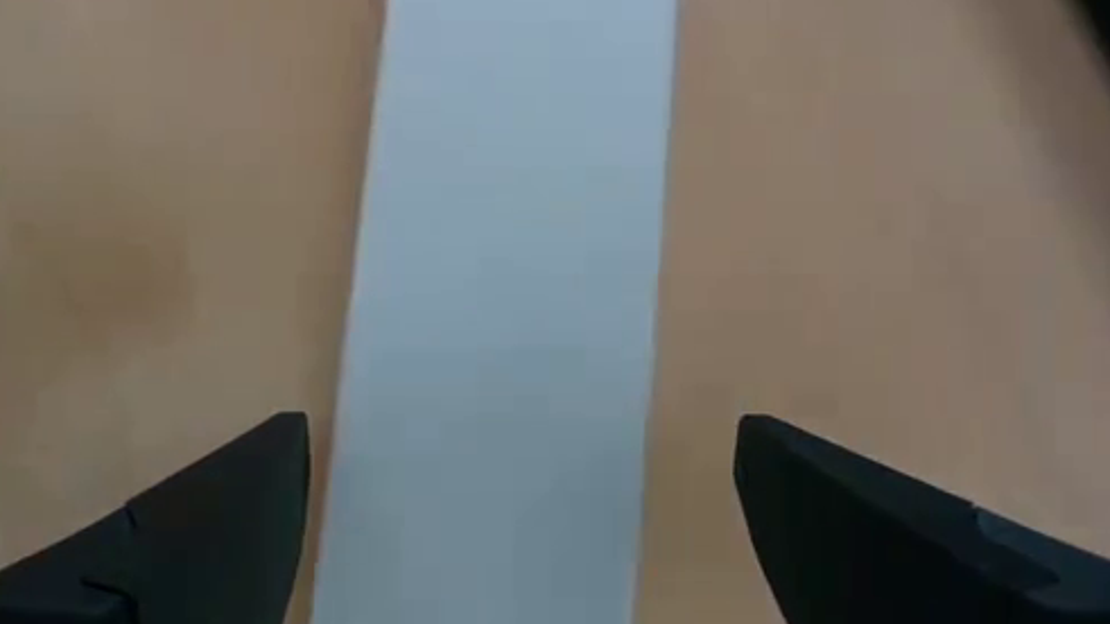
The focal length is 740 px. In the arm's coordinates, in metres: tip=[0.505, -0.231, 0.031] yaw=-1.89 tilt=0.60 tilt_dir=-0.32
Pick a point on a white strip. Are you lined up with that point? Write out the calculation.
White strip: pixel (482, 507)
Where the gripper would land if lowered straight down: (505, 456)
Gap right in the picture ≈ -0.004 m
Gap up in the picture ≈ -0.010 m
Picture right, in the arm's axes = (cos(yaw), sin(yaw)) = (cos(-1.89), sin(-1.89)) = (-0.314, -0.949)
Picture up, in the arm's axes = (-sin(yaw), cos(yaw)) = (0.949, -0.314)
Move = gap right × picture right + gap up × picture up = -0.004 × (-0.314, -0.949) + (-0.010) × (0.949, -0.314) = (-0.008, 0.007) m
Goal = tip + move = (0.505, -0.231) + (-0.008, 0.007) = (0.497, -0.224) m
Distance to move = √((-0.008)² + 0.007²) = 0.011 m
Lined up (within 0.02 m)? 0.011 < 0.02, so yes
